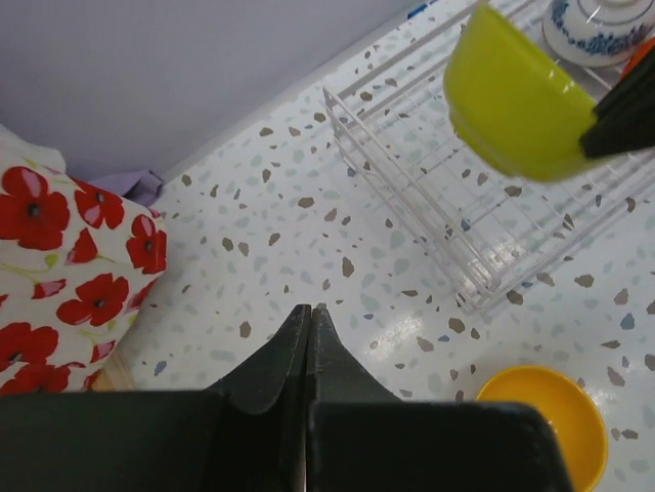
camera-nearest of pixel column 201, row 128 and the blue-patterned bowl located at column 604, row 25: the blue-patterned bowl located at column 604, row 25
range delta pixel column 359, row 149 minus pixel column 574, row 343: 11.4 cm
d(pixel column 337, row 72, the blue-patterned bowl located at column 604, row 25): 32.4 cm
pixel column 630, row 353 z-depth: 40.3 cm
distance pixel column 311, row 191 to pixel column 630, row 353: 39.5 cm
distance from camera to pixel column 311, row 191: 51.6 cm
camera depth of pixel column 337, row 72: 57.5 cm
depth at pixel column 186, row 192: 54.3 cm
